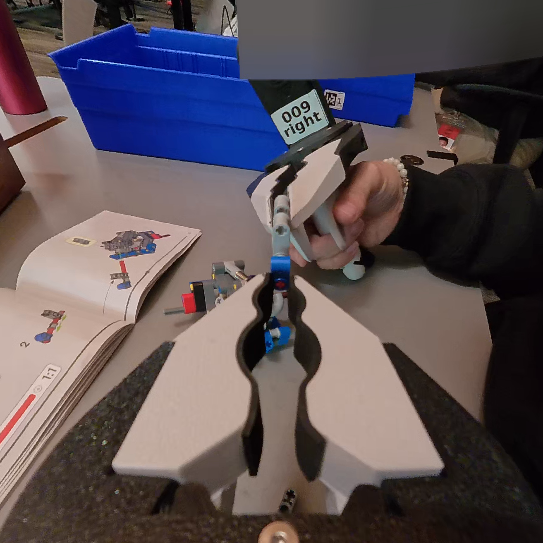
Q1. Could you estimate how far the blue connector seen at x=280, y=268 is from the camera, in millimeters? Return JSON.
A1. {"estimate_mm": 139}

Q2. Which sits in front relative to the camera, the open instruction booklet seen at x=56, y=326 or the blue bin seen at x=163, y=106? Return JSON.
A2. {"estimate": "open instruction booklet"}

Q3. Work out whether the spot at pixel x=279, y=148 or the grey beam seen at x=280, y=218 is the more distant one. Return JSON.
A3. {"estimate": "spot at pixel x=279, y=148"}

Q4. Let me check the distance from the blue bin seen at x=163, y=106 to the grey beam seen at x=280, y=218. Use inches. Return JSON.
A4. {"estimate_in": 13.1}

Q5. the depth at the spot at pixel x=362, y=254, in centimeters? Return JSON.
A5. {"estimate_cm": 30.3}

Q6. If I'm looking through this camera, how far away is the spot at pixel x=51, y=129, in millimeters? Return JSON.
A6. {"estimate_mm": 516}

